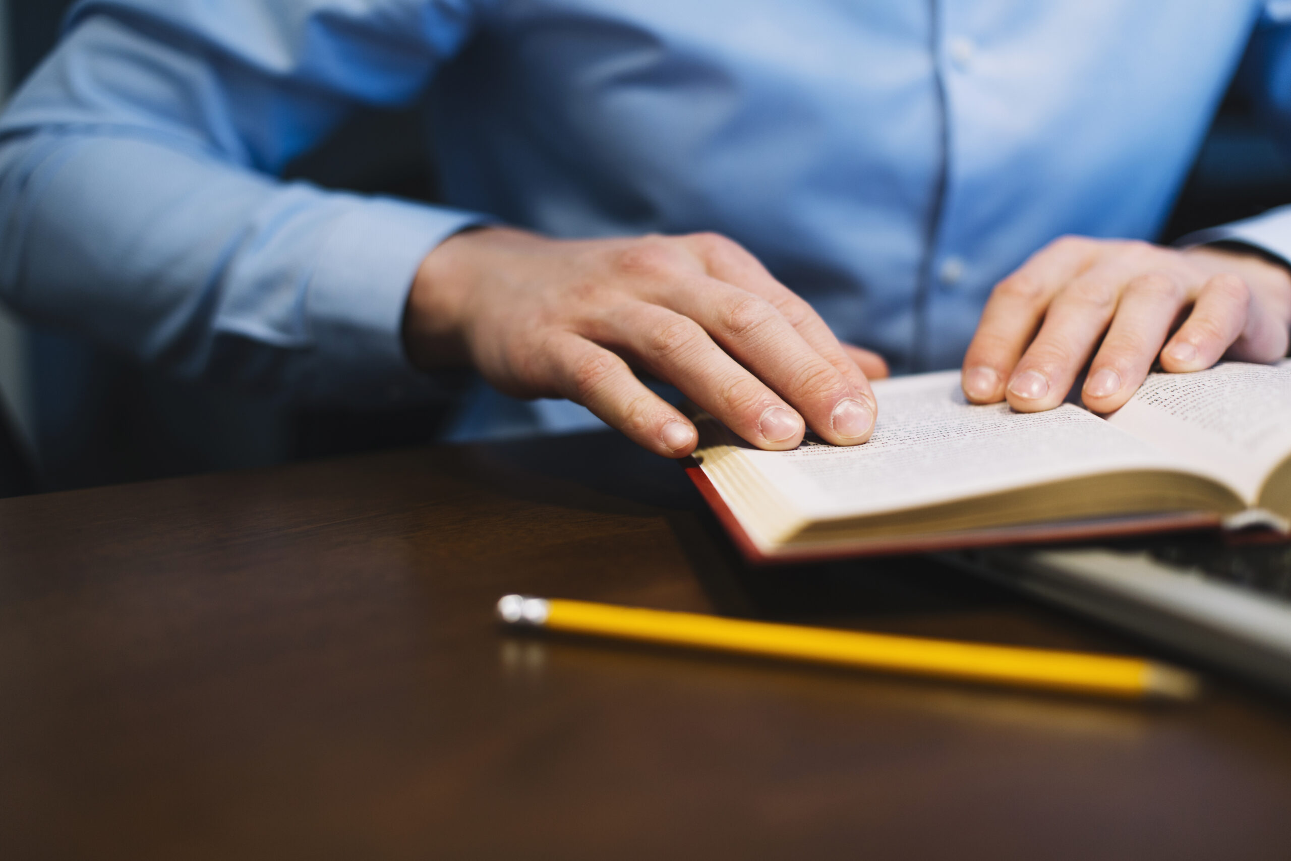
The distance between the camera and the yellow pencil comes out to 23.8 centimeters.
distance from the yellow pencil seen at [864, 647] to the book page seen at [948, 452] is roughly 8.9 centimeters
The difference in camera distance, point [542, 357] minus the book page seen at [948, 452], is 9.3 centimeters.
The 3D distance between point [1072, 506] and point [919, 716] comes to 8.2 centimeters.
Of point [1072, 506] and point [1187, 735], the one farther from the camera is point [1072, 506].
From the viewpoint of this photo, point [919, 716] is 22.5 centimeters away.
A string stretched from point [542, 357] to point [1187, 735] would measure 26.3 centimeters.
